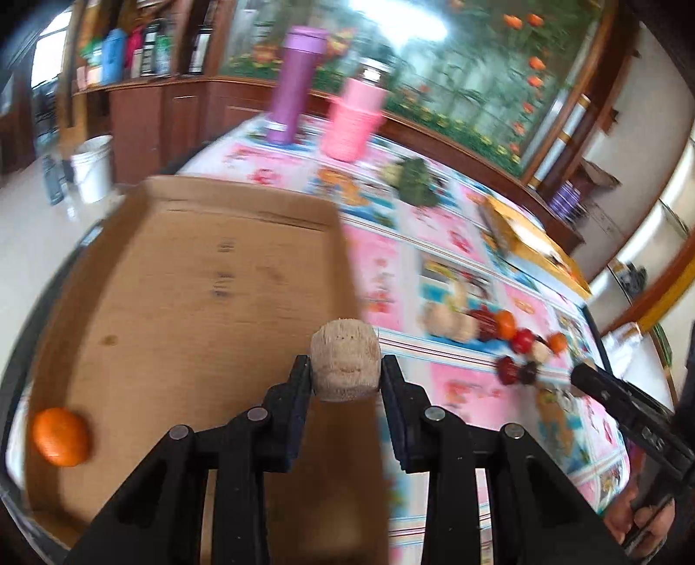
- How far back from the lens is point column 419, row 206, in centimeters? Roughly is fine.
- 39 centimeters.
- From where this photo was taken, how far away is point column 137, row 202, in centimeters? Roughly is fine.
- 18 centimeters.
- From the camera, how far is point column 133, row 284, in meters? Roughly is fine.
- 0.16 meters.
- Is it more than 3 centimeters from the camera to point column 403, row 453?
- Yes.
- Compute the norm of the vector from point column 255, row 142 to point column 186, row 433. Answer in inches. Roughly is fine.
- 17 inches.
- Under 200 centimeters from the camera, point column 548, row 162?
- Yes.
